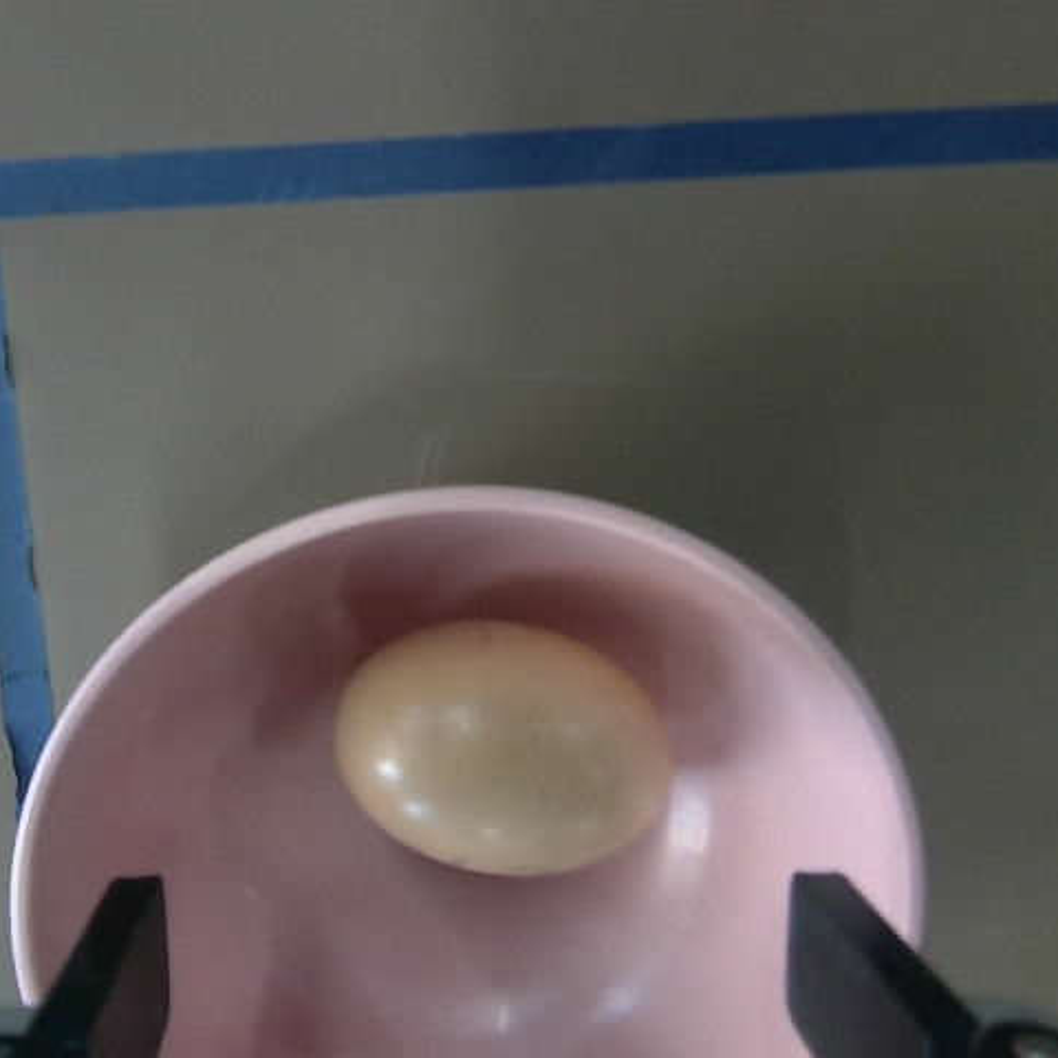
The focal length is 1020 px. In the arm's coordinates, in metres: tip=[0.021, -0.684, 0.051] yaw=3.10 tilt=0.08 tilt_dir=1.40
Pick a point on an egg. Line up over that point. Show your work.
Egg: pixel (501, 743)
Going straight down, the gripper lands at: (466, 864)
Error right in the picture ~ 0.006 m
Error up in the picture ~ 0.021 m
Picture right, in the arm's axes = (cos(yaw), sin(yaw)) = (cos(3.10), sin(3.10)) = (-0.999, 0.042)
Picture up, in the arm's axes = (-sin(yaw), cos(yaw)) = (-0.042, -0.999)
Move = error right * picture right + error up * picture up = 0.006 * (-0.999, 0.042) + 0.021 * (-0.042, -0.999) = (-0.007, -0.021) m
Target = tip + move = (0.021, -0.684) + (-0.007, -0.021) = (0.014, -0.705) m
Length of the move = sqrt((-0.007)**2 + (-0.021)**2) = 0.022 m
Lined up before moving (within 0.02 m)? 0.022 >= 0.02, so no
